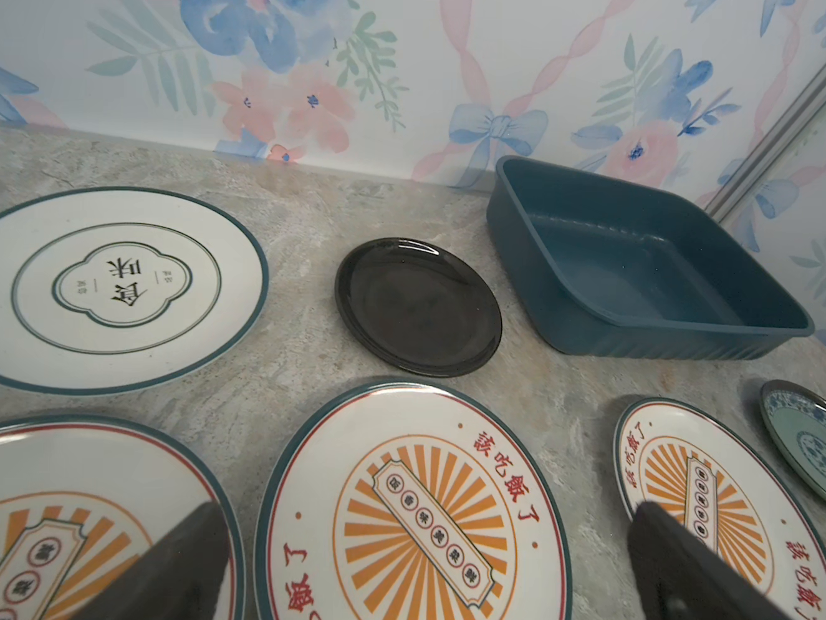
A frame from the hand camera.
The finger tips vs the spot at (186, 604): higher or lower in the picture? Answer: higher
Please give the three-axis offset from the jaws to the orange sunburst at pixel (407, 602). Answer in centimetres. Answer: left by 1.4, down by 15.4, forward by 6.3
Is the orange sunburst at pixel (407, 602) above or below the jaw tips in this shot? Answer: below
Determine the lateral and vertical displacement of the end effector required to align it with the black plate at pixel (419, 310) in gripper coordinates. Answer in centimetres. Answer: left by 1.3, down by 10.1
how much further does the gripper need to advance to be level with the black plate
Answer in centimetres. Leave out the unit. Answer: 25.5
